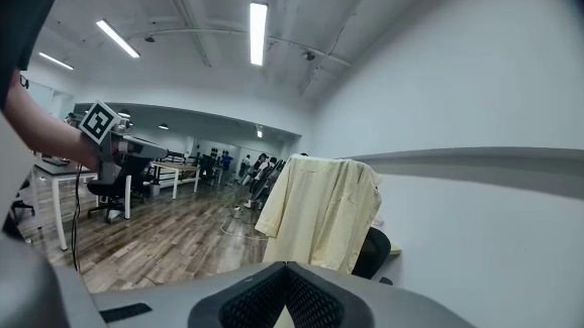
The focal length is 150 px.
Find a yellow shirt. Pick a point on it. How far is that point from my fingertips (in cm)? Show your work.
Where the fingertips would meet: at (280, 259), depth ≈ 10.7 cm
Yellow shirt: at (320, 211), depth ≈ 41.3 cm
Ahead = object depth - fingertip depth = 41.3 - 10.7 = 30.6 cm
Right of the fingertips ≈ 9.2 cm
Down from the fingertips ≈ 1.2 cm
Distance = sqrt(ahead^2 + right^2 + down^2) = sqrt(30.6^2 + 9.2^2 + 1.2^2) = 32.0 cm
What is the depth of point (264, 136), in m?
5.126
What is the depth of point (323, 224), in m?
0.409
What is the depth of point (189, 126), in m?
4.557
